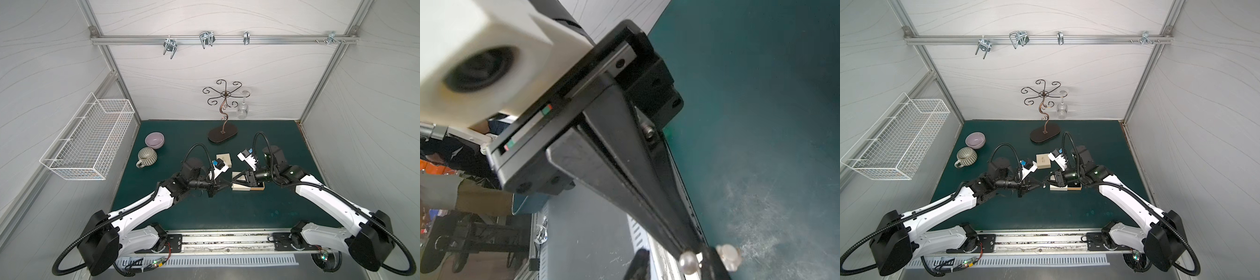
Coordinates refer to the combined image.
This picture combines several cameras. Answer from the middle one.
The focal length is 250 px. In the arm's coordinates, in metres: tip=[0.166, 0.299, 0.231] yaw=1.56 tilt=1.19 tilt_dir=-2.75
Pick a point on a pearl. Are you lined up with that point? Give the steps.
Pearl: at (688, 261)
Spot straight below the gripper: (686, 267)
Gap right in the image ≈ 0.001 m
Gap up in the image ≈ 0.002 m
Image right, in the arm's axes = (cos(yaw), sin(yaw)) = (cos(1.56), sin(1.56)) = (0.011, 1.000)
Image up, in the arm's axes = (-sin(yaw), cos(yaw)) = (-1.000, 0.011)
Move = gap right × image right + gap up × image up = 0.001 × (0.011, 1.000) + 0.002 × (-1.000, 0.011) = (-0.002, 0.001) m
New position = tip + move = (0.166, 0.299) + (-0.002, 0.001) = (0.164, 0.300) m
Length of the move = √((-0.002)² + 0.001²) = 0.002 m
Lined up (within 0.02 m)? 0.002 < 0.02, so yes
